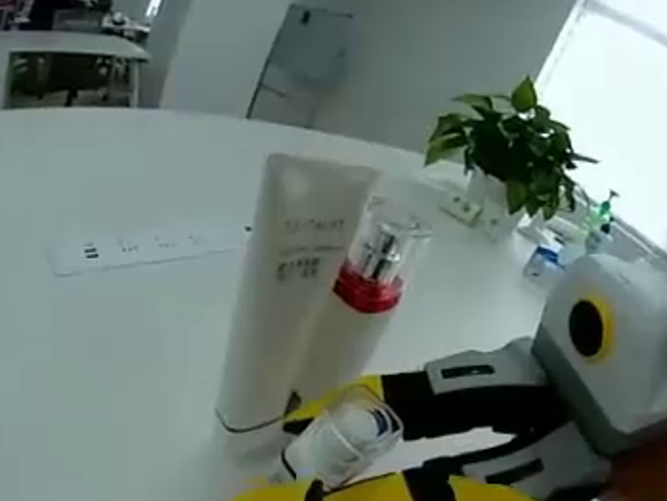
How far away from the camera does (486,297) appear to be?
1.900ft

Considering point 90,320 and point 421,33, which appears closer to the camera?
point 90,320

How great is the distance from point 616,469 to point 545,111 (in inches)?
39.71

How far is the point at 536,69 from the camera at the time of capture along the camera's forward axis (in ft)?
6.807

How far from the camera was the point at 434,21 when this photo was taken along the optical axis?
2.474m

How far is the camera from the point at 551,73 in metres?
2.048

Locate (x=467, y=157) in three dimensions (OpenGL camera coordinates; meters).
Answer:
(0.324, 0.235, -0.943)

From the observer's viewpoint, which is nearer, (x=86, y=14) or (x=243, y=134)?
(x=243, y=134)

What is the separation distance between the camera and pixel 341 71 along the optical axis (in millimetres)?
3024

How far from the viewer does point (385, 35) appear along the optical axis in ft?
8.976

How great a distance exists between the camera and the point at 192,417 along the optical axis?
0.236m

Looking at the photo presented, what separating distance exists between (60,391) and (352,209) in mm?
217

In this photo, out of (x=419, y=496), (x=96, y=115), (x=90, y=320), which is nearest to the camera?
(x=419, y=496)

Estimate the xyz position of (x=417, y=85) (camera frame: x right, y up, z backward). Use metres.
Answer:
(0.556, 1.164, -2.611)

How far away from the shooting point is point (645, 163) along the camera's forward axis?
1738mm

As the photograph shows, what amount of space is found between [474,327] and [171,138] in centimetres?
61.7

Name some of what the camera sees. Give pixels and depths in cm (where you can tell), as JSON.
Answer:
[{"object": "white tube", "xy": [287, 295], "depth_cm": 17.3}, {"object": "pump bottle", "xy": [362, 299], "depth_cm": 20.0}, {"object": "small clear bottle", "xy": [343, 436]}]
